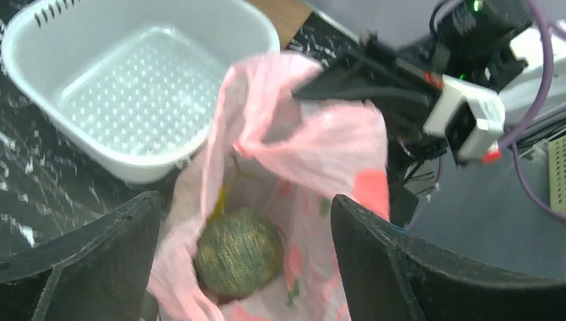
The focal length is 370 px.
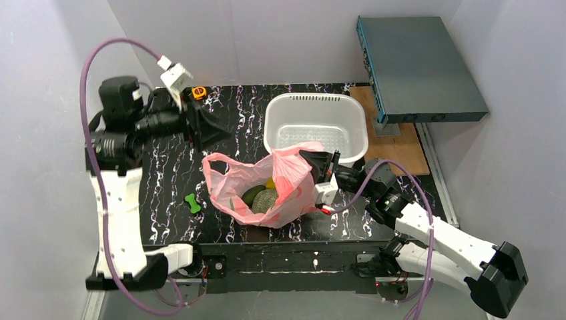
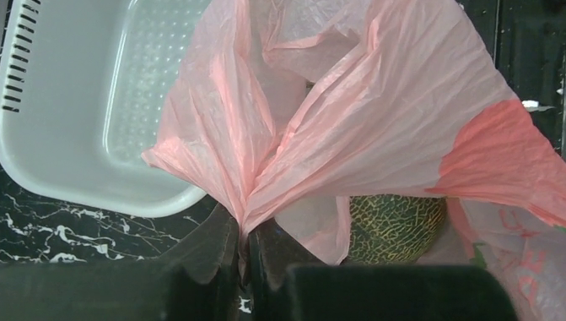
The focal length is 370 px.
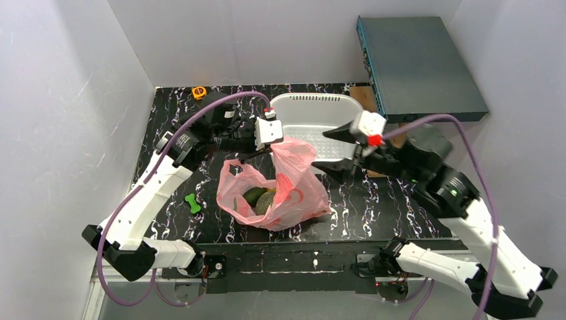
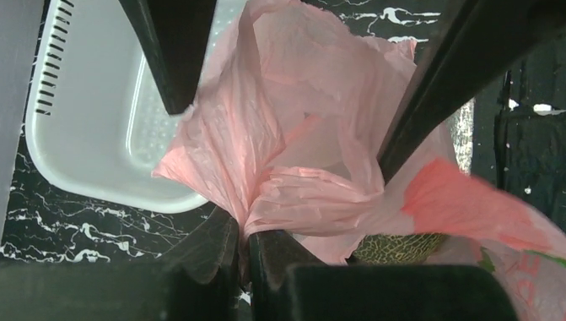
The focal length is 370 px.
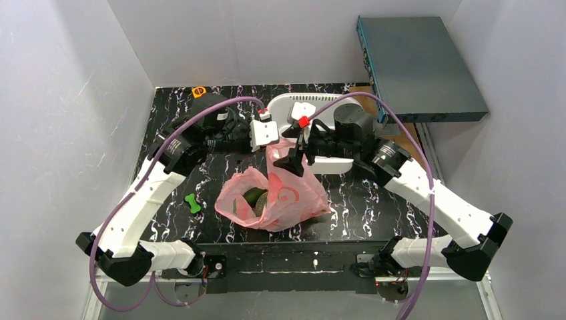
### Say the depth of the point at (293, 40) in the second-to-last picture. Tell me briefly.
Maybe 15.3 cm.

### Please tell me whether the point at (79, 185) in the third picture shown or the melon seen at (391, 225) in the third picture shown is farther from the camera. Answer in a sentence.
The point at (79, 185) in the third picture shown lies farther out.

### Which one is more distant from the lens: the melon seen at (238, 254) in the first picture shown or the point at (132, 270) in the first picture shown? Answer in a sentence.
I think the melon seen at (238, 254) in the first picture shown.

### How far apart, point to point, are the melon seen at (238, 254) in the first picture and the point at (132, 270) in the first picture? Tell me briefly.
Roughly 34.9 cm in a straight line.

